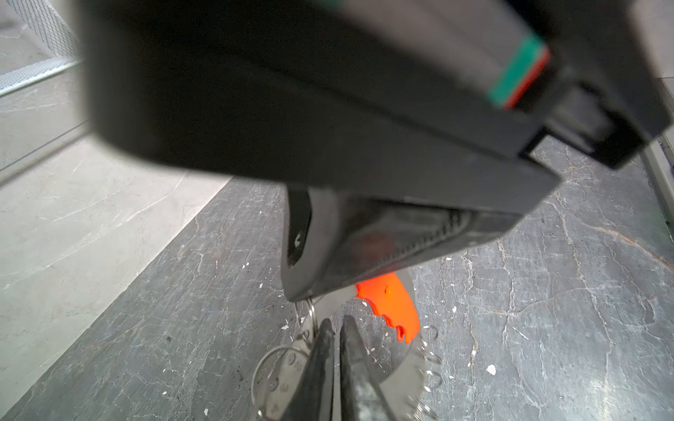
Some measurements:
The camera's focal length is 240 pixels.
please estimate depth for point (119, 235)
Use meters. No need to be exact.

It's about 0.43m away.

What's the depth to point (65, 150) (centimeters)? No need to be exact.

Roughly 36cm from the viewpoint.

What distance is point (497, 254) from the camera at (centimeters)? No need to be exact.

29cm, roughly.

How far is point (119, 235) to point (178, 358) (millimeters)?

Best guess: 258mm.

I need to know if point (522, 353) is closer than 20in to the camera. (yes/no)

yes

